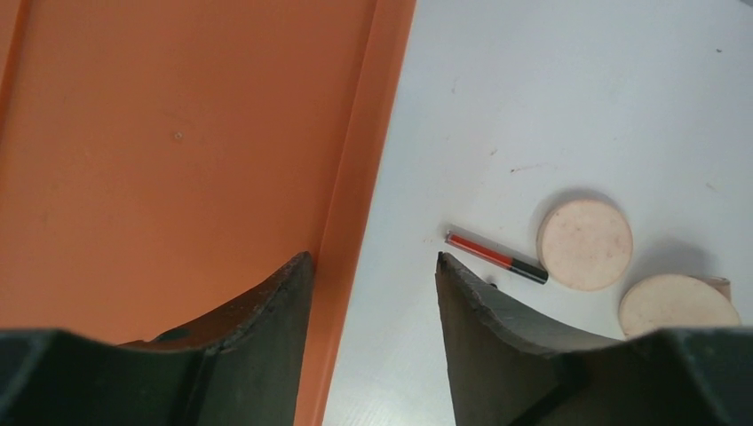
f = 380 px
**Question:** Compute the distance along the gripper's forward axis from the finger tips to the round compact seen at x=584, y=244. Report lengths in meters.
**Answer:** 0.13

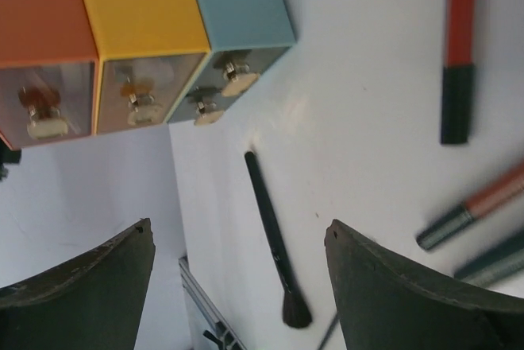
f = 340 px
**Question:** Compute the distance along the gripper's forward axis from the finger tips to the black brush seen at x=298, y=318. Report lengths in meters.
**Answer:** 0.03

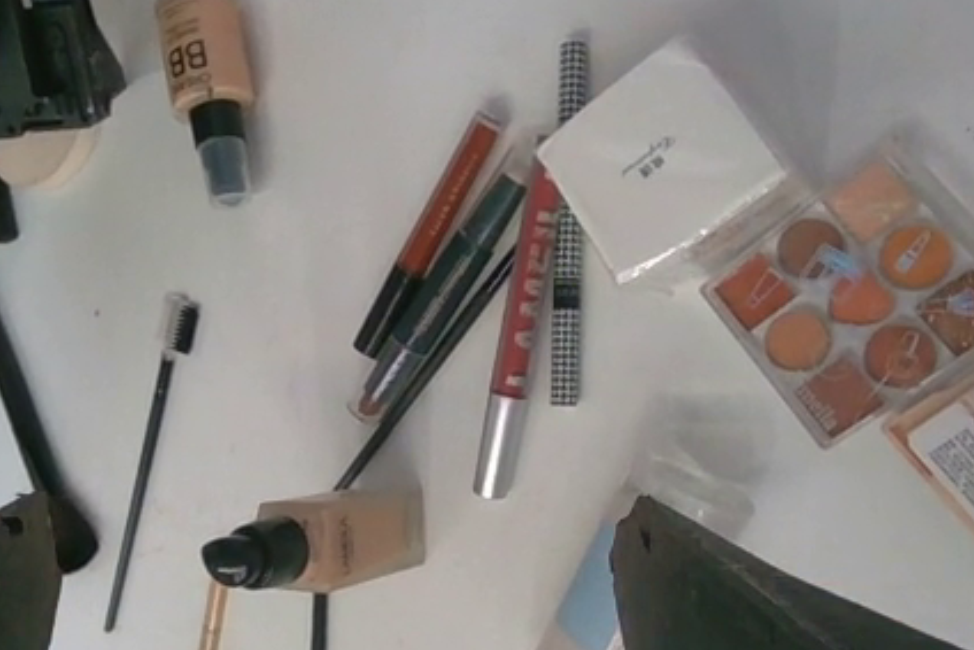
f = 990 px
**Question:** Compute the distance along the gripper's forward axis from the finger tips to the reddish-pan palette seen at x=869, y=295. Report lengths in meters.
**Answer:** 0.13

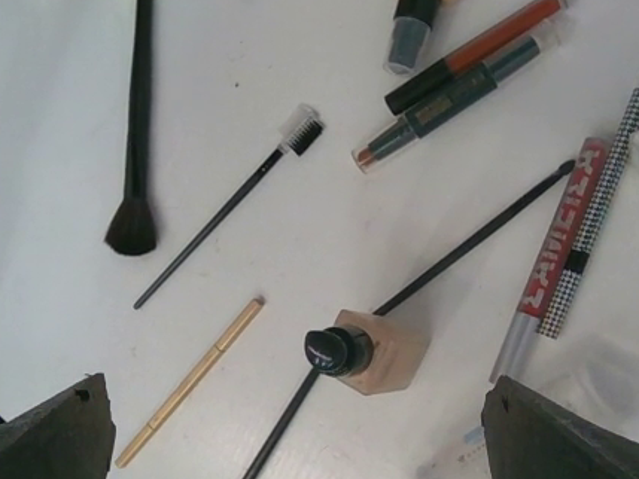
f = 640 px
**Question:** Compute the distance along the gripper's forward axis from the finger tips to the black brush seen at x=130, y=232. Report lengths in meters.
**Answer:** 0.23

